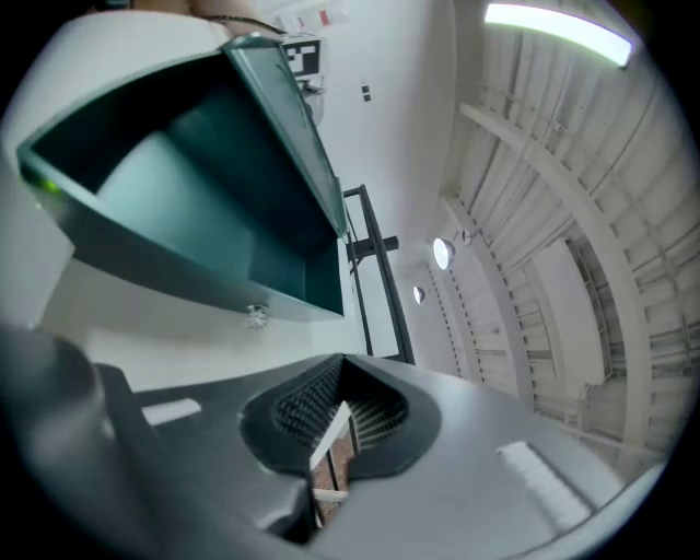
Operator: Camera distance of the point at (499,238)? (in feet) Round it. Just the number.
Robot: 7
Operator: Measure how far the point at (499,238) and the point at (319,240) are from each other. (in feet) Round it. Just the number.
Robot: 10
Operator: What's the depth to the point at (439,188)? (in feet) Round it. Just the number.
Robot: 10
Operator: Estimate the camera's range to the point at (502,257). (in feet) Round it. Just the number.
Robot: 7
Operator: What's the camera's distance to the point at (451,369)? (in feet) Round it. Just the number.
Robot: 12
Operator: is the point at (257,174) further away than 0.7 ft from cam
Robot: no
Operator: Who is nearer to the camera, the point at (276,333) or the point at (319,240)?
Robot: point at (276,333)
